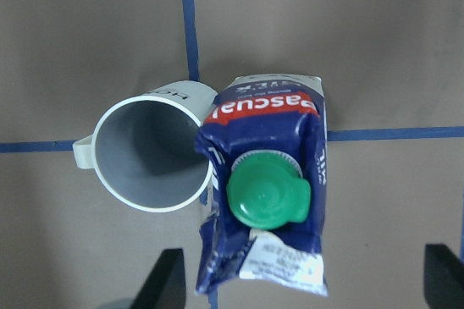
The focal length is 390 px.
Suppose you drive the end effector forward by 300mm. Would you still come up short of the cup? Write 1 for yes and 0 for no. 0
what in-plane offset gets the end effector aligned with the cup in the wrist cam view You'd go 120mm left and 4mm up.
